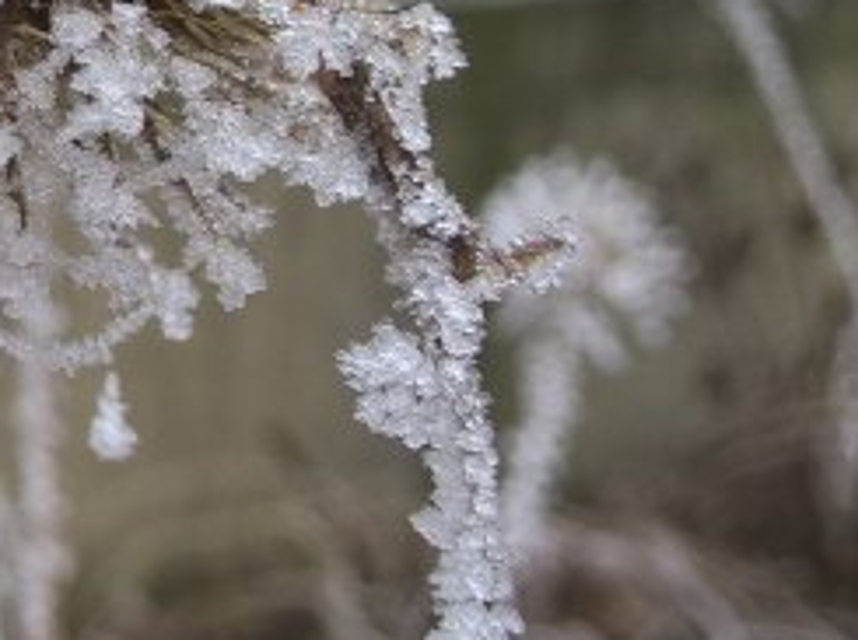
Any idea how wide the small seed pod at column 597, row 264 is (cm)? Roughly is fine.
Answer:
4
